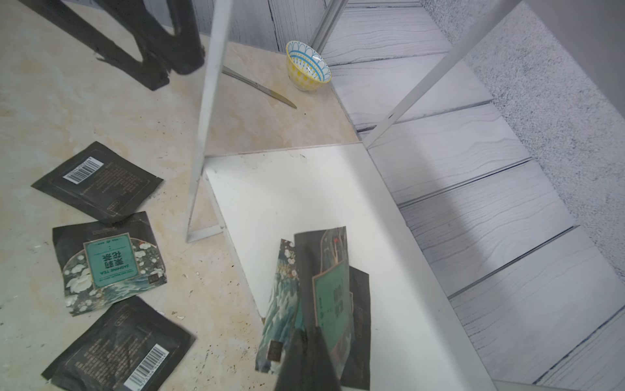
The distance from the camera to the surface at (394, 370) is 16.4 centimetres.
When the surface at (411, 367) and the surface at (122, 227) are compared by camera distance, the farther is the surface at (122, 227).
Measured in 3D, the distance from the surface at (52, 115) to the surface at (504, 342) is 82.3 centimetres.
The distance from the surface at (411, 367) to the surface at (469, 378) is 7.8 centimetres.
